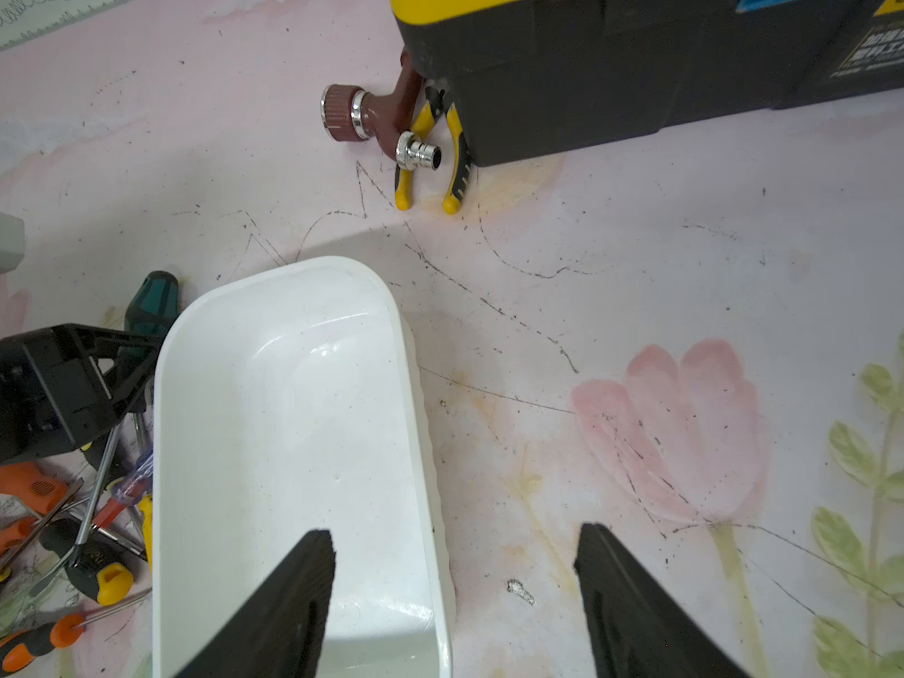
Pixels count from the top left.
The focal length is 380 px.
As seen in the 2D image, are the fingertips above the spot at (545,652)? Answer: Yes.
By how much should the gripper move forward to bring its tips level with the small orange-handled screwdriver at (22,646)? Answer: I'd say 88 millimetres.
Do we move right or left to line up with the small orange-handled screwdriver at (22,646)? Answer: Looks like left.
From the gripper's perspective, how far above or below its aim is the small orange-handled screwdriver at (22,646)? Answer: Nudge it 230 millimetres down.
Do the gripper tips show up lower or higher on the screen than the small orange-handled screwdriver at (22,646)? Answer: The gripper tips are higher in the image.
